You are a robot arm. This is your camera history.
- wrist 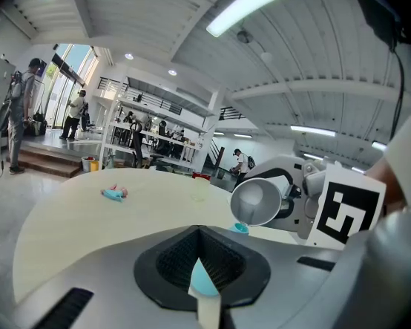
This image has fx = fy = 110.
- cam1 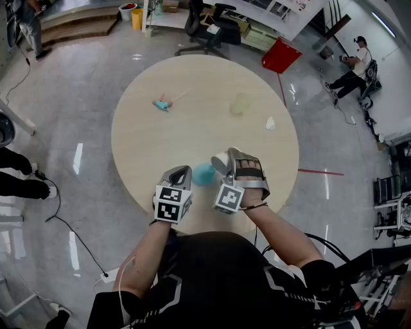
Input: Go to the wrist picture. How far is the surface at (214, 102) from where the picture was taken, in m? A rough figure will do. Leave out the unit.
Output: 2.8
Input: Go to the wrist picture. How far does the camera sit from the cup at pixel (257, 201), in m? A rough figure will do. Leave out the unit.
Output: 0.2
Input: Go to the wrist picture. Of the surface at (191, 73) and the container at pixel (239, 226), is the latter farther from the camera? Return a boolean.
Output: False
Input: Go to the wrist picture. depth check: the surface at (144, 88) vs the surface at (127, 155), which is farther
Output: surface at (127, 155)
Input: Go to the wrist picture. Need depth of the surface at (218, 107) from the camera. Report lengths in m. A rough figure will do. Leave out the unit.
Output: 2.8
